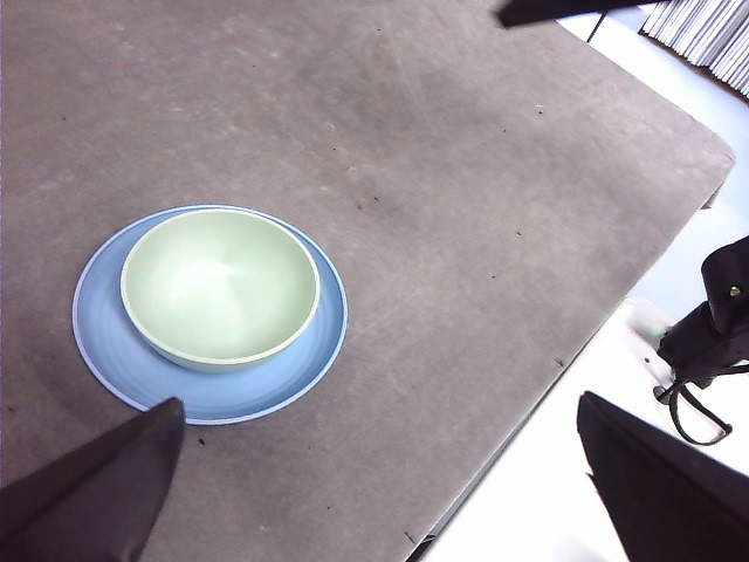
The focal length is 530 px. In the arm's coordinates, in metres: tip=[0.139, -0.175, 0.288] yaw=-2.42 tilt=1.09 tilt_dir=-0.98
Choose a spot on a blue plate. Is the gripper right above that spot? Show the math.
Blue plate: pixel (121, 360)
Going straight down, the gripper lands: below the picture
Gap right in the picture ≈ -0.136 m
Gap up in the picture ≈ 0.153 m
Picture right, in the arm's axes = (cos(yaw), sin(yaw)) = (cos(-2.42), sin(-2.42)) = (-0.751, -0.661)
Picture up, in the arm's axes = (-sin(yaw), cos(yaw)) = (0.661, -0.751)
Move = gap right * picture right + gap up * picture up = -0.136 * (-0.751, -0.661) + 0.153 * (0.661, -0.751) = (0.203, -0.025) m
Goal = tip + move = (0.139, -0.175) + (0.203, -0.025) = (0.342, -0.200) m
Distance to move = sqrt(0.203^2 + (-0.025)^2) = 0.205 m
Lined up (within 0.02 m)? 0.205 >= 0.02, so no
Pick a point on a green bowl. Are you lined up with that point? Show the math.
Green bowl: pixel (219, 286)
Going straight down, the gripper lands: below the picture
Gap right in the picture ≈ -0.081 m
Gap up in the picture ≈ 0.230 m
Picture right, in the arm's axes = (cos(yaw), sin(yaw)) = (cos(-2.42), sin(-2.42)) = (-0.751, -0.661)
Picture up, in the arm's axes = (-sin(yaw), cos(yaw)) = (0.661, -0.751)
Move = gap right * picture right + gap up * picture up = -0.081 * (-0.751, -0.661) + 0.230 * (0.661, -0.751) = (0.213, -0.119) m
Goal = tip + move = (0.139, -0.175) + (0.213, -0.119) = (0.352, -0.294) m
Distance to move = sqrt(0.213^2 + (-0.119)^2) = 0.244 m
Lined up (within 0.02 m)? 0.244 >= 0.02, so no
